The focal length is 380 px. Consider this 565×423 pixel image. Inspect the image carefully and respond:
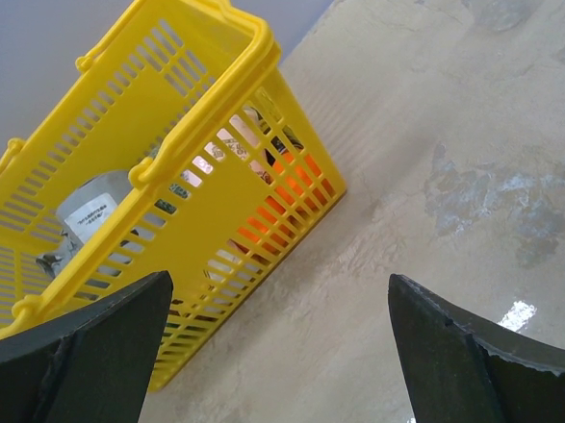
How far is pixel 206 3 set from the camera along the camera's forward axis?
0.373 metres

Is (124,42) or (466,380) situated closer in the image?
(466,380)

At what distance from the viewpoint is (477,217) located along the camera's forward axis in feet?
1.224

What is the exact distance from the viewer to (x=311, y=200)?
0.439 m

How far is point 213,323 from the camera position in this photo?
0.478 meters

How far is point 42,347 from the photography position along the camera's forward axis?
3.08 inches

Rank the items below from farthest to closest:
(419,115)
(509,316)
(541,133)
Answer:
1. (419,115)
2. (541,133)
3. (509,316)

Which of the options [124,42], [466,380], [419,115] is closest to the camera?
[466,380]

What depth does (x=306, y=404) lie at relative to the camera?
0.390 m

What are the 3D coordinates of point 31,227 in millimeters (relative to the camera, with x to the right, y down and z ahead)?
(-371, 24, 565)

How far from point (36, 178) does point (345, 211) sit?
0.431 m

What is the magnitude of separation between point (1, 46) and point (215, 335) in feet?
1.479

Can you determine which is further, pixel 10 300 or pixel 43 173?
pixel 43 173

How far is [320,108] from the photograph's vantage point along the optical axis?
1.891ft

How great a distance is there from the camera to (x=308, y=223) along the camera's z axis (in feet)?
1.527

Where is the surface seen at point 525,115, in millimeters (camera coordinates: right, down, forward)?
(261, -103, 390)

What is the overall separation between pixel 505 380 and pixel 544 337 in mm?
306

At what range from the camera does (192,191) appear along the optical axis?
0.333 metres

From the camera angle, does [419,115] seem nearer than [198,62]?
Yes

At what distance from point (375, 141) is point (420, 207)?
0.119m

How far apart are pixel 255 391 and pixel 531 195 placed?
36.2 cm

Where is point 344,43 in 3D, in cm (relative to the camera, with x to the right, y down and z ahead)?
(10.0, -27.3, 60.9)

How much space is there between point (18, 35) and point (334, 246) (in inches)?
18.64
